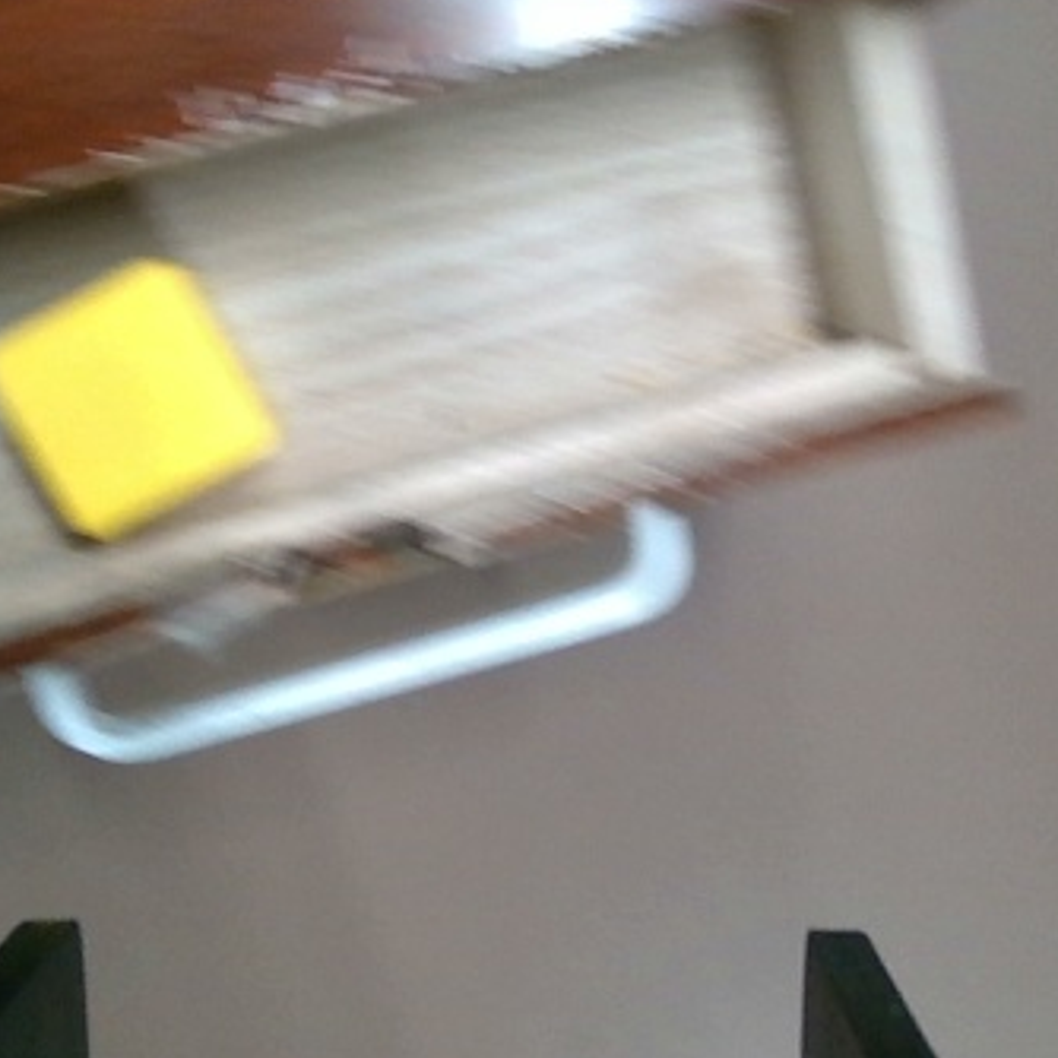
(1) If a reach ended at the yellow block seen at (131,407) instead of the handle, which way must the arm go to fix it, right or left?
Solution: right
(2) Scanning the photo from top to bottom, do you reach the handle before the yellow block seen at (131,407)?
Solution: no
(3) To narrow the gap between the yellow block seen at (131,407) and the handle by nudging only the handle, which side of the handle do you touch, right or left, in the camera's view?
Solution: right
